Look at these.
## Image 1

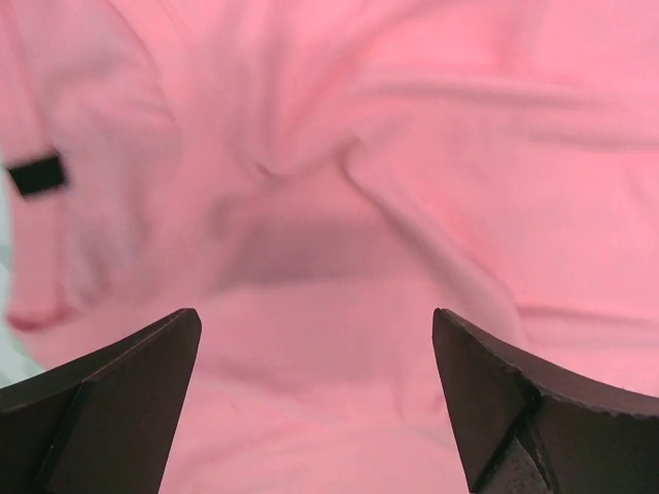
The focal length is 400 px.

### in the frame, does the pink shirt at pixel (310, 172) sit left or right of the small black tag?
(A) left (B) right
B

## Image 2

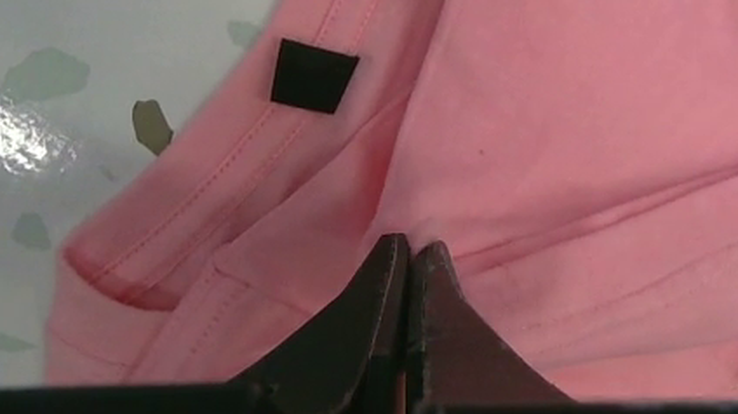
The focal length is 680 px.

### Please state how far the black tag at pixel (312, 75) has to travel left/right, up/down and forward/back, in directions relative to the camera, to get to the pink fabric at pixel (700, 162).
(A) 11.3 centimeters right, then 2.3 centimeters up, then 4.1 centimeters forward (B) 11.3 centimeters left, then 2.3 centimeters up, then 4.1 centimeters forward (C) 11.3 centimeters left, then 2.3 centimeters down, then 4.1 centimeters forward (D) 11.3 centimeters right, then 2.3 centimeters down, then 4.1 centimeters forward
D

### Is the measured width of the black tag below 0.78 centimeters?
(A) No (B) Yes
A

